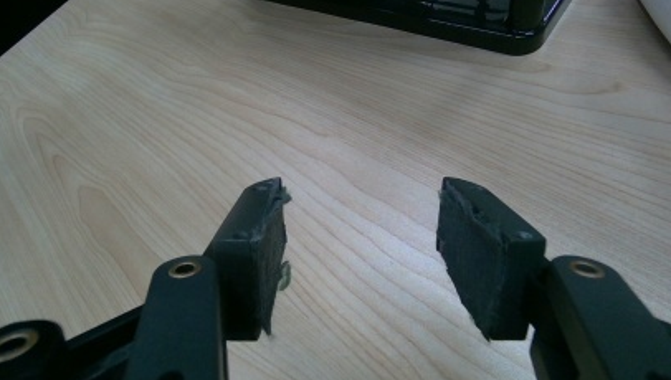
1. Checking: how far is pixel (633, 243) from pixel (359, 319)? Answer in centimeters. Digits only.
11.5
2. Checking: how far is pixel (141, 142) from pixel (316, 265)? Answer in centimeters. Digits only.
18.0
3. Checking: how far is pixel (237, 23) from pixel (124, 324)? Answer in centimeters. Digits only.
30.0
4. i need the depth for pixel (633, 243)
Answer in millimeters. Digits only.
143
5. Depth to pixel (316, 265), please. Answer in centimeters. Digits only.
18.0
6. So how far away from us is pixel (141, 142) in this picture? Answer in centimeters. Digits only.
27.0
